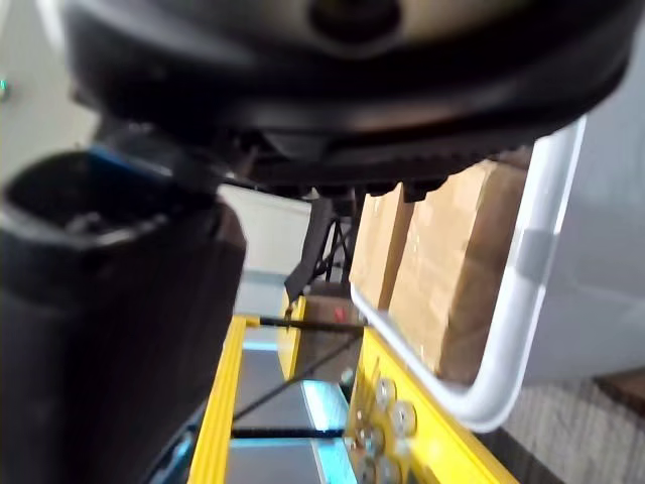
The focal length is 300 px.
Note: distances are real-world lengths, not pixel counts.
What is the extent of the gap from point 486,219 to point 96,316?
26.4 centimetres

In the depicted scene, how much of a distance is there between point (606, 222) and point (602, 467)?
0.669 metres

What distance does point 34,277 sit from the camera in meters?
0.037

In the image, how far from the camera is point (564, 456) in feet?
2.121

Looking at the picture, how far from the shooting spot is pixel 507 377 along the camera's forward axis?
230mm

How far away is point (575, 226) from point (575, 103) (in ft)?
0.654

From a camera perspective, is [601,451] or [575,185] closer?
[575,185]

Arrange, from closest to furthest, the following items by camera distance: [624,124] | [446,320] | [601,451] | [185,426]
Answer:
[185,426] < [624,124] < [446,320] < [601,451]

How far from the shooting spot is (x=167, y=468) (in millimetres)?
62

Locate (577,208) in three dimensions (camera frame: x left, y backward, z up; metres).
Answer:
(-0.168, -0.206, 0.027)

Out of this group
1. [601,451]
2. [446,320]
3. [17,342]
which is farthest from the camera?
[601,451]

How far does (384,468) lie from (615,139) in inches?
34.86

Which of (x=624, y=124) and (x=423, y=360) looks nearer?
(x=624, y=124)

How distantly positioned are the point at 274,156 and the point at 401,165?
0.090 feet

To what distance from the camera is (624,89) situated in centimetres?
19.5

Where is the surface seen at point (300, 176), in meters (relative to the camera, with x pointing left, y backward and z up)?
(0.006, -0.069, 0.016)

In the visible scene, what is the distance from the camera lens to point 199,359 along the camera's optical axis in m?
0.060

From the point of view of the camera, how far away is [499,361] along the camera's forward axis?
234mm

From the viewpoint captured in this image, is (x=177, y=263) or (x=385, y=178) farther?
(x=385, y=178)

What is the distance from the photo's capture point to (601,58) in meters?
0.046

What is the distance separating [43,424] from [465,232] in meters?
0.274

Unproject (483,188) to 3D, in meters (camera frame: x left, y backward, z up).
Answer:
(-0.125, -0.249, 0.049)

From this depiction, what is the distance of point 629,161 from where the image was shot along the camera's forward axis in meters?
0.205
